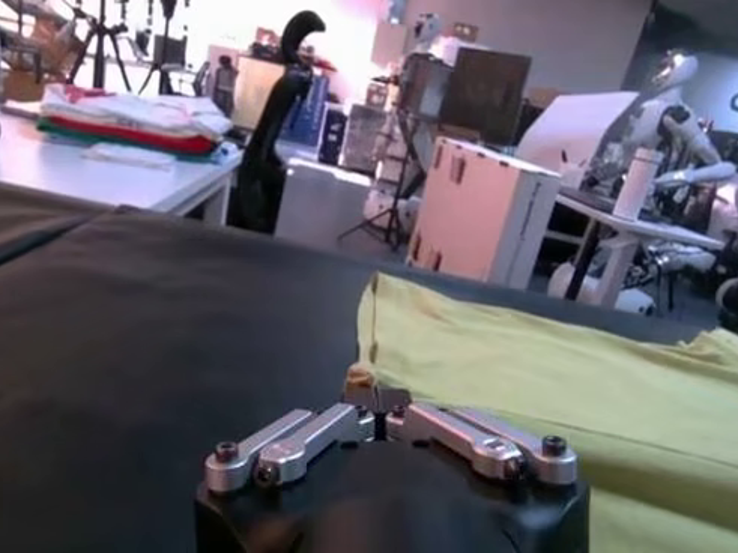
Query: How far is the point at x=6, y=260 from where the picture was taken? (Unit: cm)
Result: 36.6
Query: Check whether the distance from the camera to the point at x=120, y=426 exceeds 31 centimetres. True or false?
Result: False
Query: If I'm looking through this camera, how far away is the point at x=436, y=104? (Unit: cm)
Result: 301.6
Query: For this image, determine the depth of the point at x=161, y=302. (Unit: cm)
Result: 35.7
